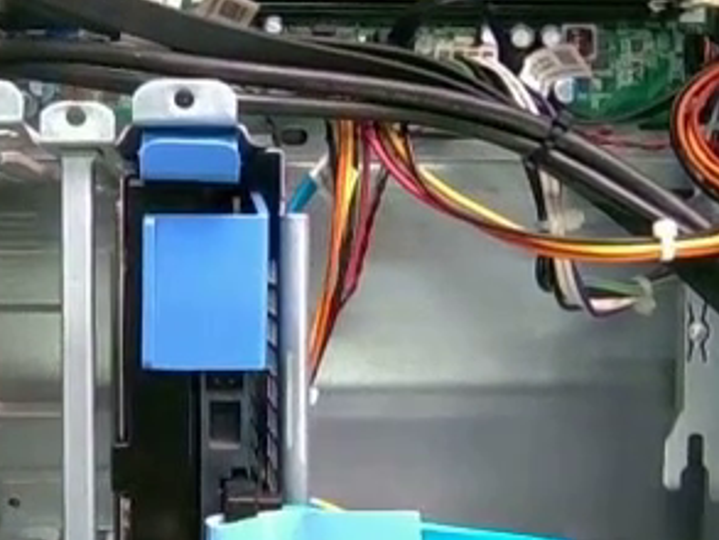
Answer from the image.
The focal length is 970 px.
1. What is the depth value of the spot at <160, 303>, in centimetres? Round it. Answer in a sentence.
The range from the camera to the spot at <160, 303> is 16 cm.
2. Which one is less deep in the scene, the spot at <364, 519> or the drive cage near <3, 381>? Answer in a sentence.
When the spot at <364, 519> and the drive cage near <3, 381> are compared by distance to the camera, the closer is the spot at <364, 519>.
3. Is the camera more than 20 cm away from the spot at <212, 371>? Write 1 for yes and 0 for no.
0
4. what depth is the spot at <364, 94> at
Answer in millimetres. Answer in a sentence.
In camera coordinates, the spot at <364, 94> has a depth of 238 mm.
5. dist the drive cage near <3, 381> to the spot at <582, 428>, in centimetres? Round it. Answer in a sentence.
From the drive cage near <3, 381> to the spot at <582, 428> it is 19 cm.
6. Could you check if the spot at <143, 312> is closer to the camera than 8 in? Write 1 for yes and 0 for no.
1
